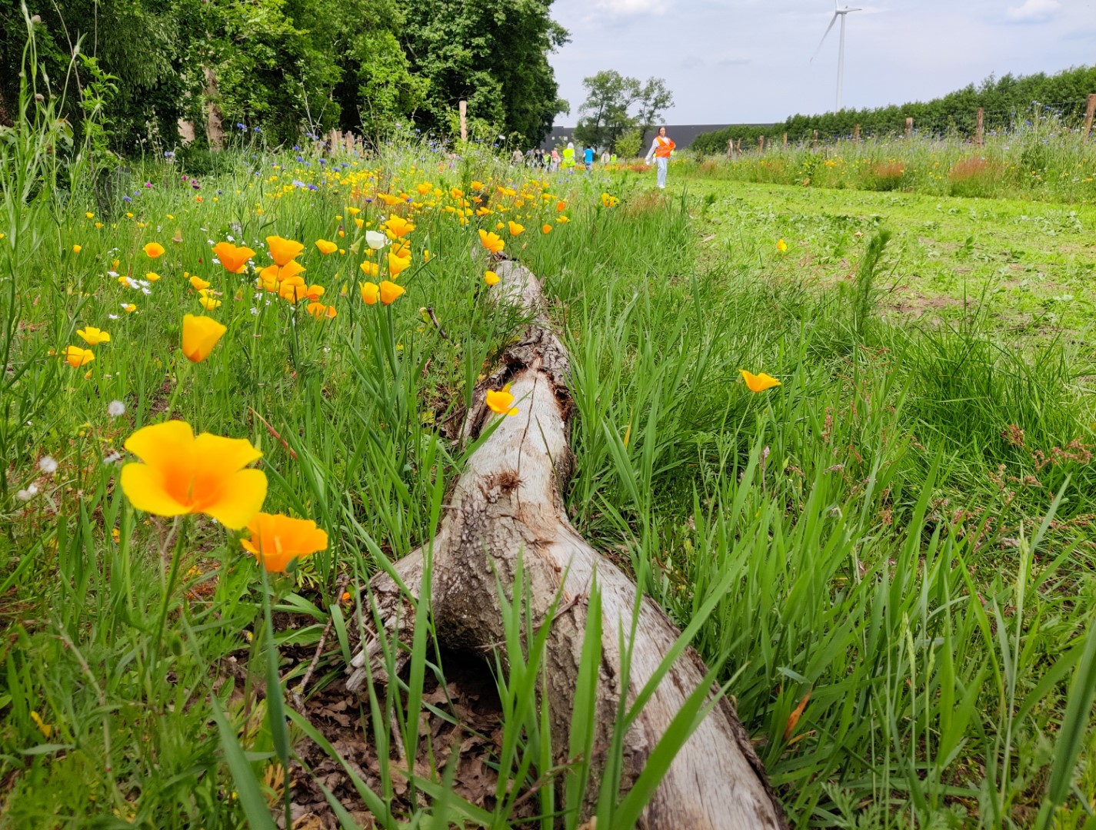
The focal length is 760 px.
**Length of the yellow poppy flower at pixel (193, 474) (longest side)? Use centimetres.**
6.8

